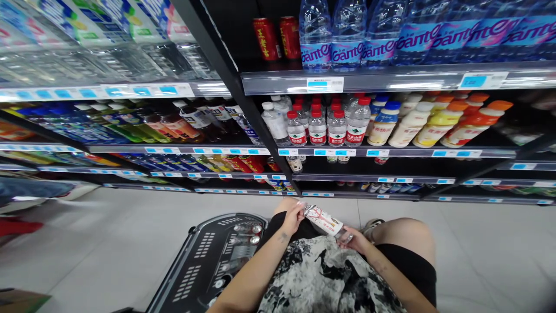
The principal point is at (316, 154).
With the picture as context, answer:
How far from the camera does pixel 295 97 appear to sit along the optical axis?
49.6cm

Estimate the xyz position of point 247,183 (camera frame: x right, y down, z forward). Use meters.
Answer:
(-0.601, 0.330, 1.200)

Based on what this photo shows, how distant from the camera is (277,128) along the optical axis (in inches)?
17.43

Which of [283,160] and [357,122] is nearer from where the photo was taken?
[357,122]

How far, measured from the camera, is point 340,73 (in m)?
0.305

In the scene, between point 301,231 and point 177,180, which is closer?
point 301,231

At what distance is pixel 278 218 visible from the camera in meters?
0.524

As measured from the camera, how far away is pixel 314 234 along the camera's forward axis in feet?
1.674

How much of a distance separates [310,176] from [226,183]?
0.823 meters

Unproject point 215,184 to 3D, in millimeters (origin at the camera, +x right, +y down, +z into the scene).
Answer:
(-876, 341, 1196)

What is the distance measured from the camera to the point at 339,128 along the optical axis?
0.548m

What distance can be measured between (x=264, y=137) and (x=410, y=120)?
1.496 feet

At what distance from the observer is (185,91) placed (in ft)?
1.081

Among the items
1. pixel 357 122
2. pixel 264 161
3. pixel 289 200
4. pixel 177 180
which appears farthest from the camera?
pixel 177 180

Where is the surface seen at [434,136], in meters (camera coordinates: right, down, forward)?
(0.380, -0.078, 0.446)

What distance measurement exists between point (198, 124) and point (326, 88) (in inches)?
18.69

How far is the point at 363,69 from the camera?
0.319 metres

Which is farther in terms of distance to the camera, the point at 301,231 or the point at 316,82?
the point at 301,231

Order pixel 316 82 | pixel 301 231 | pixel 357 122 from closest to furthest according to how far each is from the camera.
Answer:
1. pixel 316 82
2. pixel 357 122
3. pixel 301 231

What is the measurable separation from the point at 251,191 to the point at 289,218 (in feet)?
2.525

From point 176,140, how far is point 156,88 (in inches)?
13.81

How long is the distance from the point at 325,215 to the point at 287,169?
33.7 cm

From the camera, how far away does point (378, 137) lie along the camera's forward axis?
48.3cm
